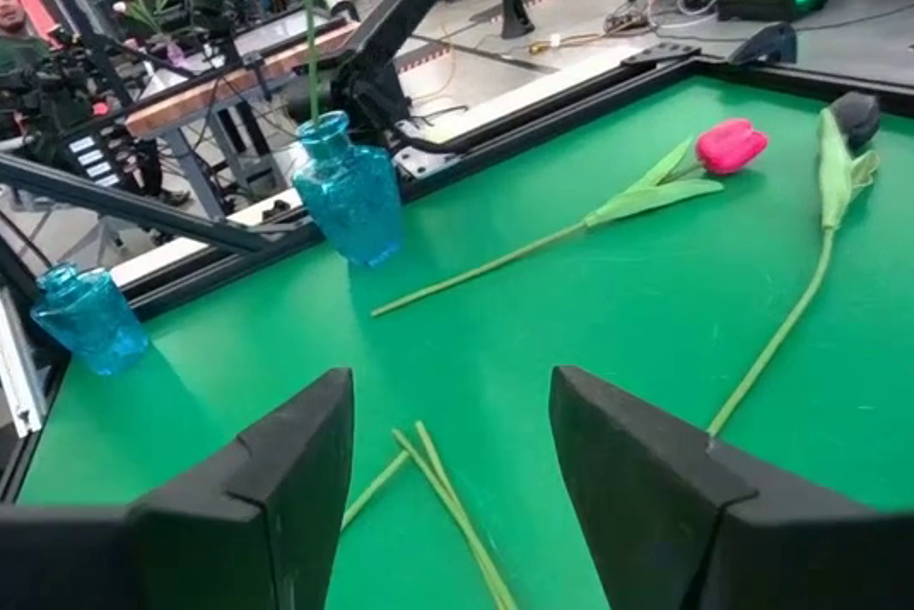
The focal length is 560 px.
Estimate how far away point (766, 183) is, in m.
0.41
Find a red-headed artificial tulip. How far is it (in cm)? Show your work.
Location: (730, 146)
Endpoints: (704, 165), (752, 126)
Span in pixels = √((752 − 704)² + (165 − 126)²) = 62 px
Actual span ≈ 4.5 cm
Depth = focal length × actual span ÷ span in pixels = 560 × 4.5 ÷ 62 = 40.6 cm
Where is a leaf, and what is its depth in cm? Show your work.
Location: (634, 200)
Endpoints: (590, 213), (708, 180)
Span in pixels = √((708 − 590)² + (213 − 180)²) = 123 px
Actual span ≈ 9.1 cm
Depth = focal length × actual span ÷ span in pixels = 560 × 9.1 ÷ 123 = 41.4 cm
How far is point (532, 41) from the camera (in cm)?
377.5
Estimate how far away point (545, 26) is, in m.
3.96
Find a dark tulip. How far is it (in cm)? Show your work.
Location: (855, 108)
Endpoints: (847, 93), (870, 139)
Span in pixels = √((870 − 847)² + (139 − 93)²) = 51 px
Actual span ≈ 3.7 cm
Depth = focal length × actual span ÷ span in pixels = 560 × 3.7 ÷ 51 = 40.6 cm
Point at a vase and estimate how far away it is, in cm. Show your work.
Location: (347, 183)
Endpoints: (315, 123), (388, 257)
Span in pixels = √((388 − 315)² + (257 − 123)²) = 153 px
Actual span ≈ 12.8 cm
Depth = focal length × actual span ÷ span in pixels = 560 × 12.8 ÷ 153 = 46.8 cm
